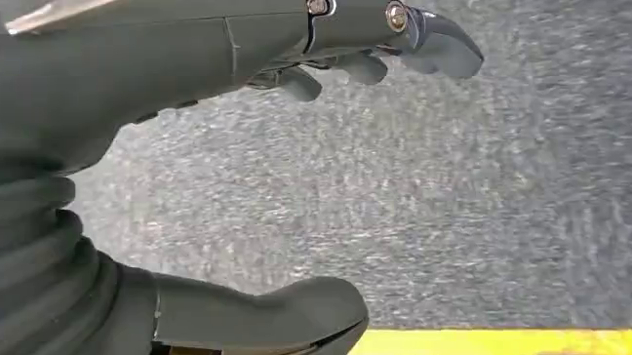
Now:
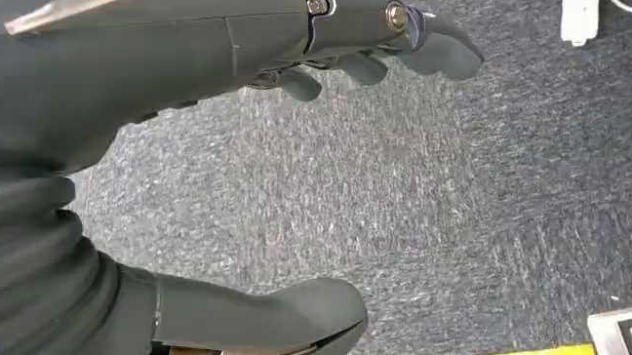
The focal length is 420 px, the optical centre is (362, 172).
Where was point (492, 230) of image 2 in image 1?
[559, 199]
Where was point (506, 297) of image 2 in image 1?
[569, 272]
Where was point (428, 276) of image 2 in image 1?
[485, 242]
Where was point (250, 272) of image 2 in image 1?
[302, 223]
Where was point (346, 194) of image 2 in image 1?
[402, 150]
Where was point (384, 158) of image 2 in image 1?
[445, 113]
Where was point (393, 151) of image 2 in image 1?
[455, 106]
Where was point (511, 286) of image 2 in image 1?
[576, 260]
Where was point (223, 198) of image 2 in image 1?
[277, 146]
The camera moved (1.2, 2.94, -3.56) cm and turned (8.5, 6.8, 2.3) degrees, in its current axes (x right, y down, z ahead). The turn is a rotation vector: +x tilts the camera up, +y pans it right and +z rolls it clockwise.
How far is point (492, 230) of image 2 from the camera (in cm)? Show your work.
In image 1: (559, 199)
Lens distortion: small
Corrected for the turn = (559, 199) rotated by (-8.5, -6.8, -2.3) degrees = (506, 253)
Parallax in y = 253 - 230 = 23 px
Pixels from centre = 253 - 172 = 81 px
Depth = (focal length * move down - pixels from centre * move ahead) / parallax = (420 * 2.94 - 81 * (-3.56)) / 23 = (1234.8 - (-288.36)) / 23 = 1523.16 / 23 = 66.2 cm
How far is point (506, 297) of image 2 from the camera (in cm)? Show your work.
In image 1: (569, 272)
Lens distortion: small
Corrected for the turn = (569, 272) rotated by (-8.5, -6.8, -2.3) degrees = (523, 326)
Parallax in y = 326 - 297 = 29 px
Pixels from centre = 326 - 172 = 154 px
Depth = (focal length * move down - pixels from centre * move ahead) / parallax = (420 * 2.94 - 154 * (-3.56)) / 29 = (1234.8 - (-548.24)) / 29 = 1783.04 / 29 = 61.5 cm
